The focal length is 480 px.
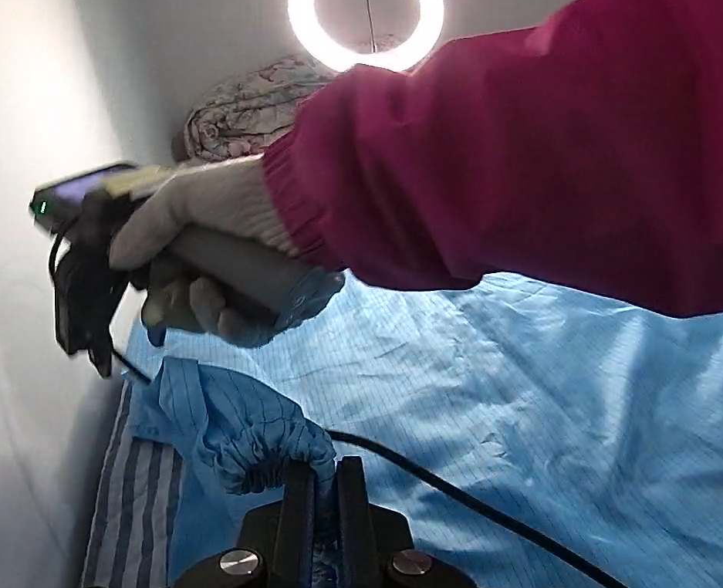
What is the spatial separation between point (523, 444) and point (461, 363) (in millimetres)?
99

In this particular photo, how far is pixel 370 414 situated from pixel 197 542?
15.9 cm

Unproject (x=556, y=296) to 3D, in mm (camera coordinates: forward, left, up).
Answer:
(435, -190, 1)

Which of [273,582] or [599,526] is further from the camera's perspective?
[599,526]

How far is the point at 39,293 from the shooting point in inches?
14.73

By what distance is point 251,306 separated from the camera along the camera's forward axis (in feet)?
0.74

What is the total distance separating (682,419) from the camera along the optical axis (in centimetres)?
26.9

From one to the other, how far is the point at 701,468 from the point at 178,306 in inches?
13.19

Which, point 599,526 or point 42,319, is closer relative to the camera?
point 599,526

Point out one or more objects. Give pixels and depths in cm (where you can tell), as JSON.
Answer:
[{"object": "black cable", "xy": [531, 534]}, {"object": "magenta sleeve", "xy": [667, 155]}, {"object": "blue-and-white striped sheet", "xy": [135, 479], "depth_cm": 32.4}]

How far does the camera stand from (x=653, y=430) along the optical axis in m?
0.27

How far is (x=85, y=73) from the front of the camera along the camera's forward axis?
0.62 m

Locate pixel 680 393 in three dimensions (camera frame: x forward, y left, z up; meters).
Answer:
(0.288, -0.239, -0.065)

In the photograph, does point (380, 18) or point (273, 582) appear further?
point (380, 18)

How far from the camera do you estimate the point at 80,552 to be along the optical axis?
291mm

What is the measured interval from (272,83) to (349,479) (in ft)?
4.03

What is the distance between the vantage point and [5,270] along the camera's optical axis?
1.064 ft

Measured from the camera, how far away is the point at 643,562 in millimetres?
194
